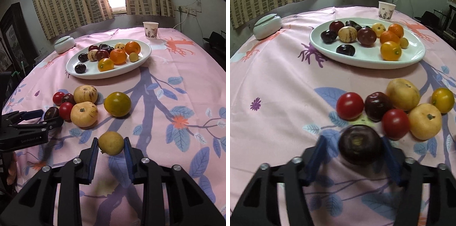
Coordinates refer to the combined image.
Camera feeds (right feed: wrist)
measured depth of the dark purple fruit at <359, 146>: 4 inches
